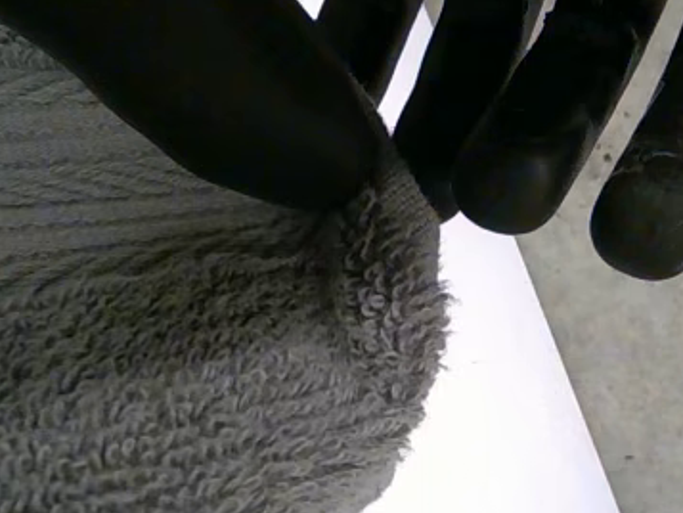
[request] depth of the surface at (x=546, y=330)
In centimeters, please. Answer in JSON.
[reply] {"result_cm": 49.0}
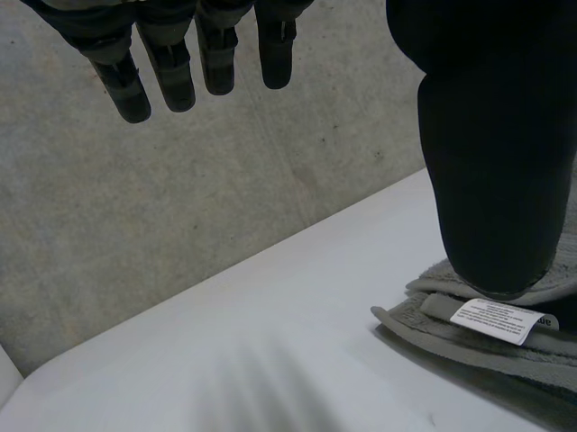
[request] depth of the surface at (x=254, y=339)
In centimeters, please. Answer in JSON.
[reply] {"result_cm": 38.2}
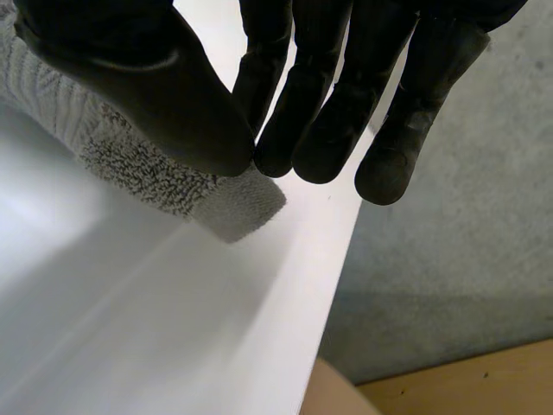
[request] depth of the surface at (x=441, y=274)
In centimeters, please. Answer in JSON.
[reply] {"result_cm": 73.6}
